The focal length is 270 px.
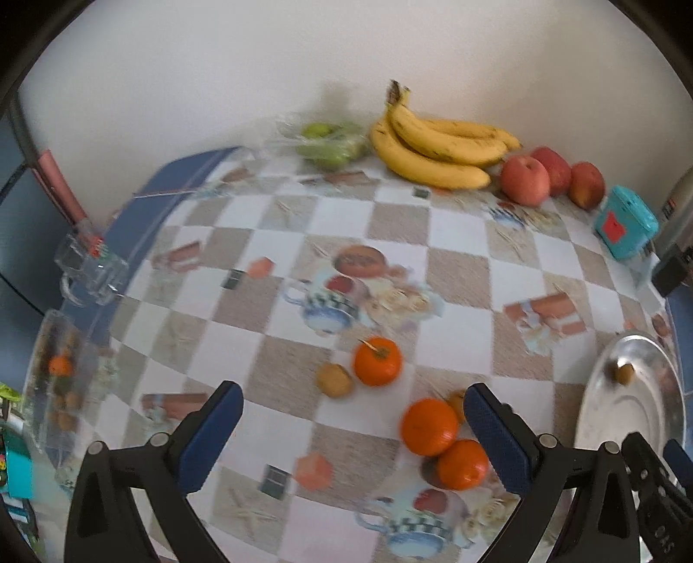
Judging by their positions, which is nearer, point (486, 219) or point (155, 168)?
point (486, 219)

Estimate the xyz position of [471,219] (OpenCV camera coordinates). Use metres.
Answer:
(0.140, -0.099, 0.276)

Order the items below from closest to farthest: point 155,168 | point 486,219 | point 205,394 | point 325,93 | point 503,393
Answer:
point 503,393
point 205,394
point 486,219
point 325,93
point 155,168

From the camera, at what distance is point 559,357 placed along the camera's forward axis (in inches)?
7.39

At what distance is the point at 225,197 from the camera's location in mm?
338

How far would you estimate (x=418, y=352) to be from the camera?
21.0 centimetres

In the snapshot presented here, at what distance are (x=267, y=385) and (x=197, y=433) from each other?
0.464ft

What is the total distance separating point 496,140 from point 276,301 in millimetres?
340

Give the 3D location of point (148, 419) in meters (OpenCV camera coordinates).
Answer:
(-0.202, 0.115, 0.190)

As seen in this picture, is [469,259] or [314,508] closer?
[314,508]

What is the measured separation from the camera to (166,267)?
289mm

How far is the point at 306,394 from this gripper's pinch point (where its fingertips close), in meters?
0.086

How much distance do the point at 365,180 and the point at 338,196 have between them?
5.1cm

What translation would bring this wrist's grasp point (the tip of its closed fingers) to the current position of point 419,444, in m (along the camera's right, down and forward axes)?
(0.044, 0.055, 0.019)

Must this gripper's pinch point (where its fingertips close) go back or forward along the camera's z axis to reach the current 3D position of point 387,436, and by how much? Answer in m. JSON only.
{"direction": "forward", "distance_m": 0.048}

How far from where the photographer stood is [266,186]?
345 millimetres

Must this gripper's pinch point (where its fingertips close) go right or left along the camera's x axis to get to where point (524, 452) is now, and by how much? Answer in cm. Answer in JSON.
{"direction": "right", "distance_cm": 5.4}

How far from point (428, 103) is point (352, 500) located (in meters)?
0.509

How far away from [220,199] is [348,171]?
193 mm

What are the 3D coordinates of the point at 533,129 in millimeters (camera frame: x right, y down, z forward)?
(304, -292, 292)

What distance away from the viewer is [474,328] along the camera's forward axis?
21.4 cm

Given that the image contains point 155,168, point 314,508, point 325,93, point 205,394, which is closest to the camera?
point 314,508

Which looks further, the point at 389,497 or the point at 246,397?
the point at 246,397

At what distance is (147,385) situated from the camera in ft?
0.687

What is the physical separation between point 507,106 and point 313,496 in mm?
548

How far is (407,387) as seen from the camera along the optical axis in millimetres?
196

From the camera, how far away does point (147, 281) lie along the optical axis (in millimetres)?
283
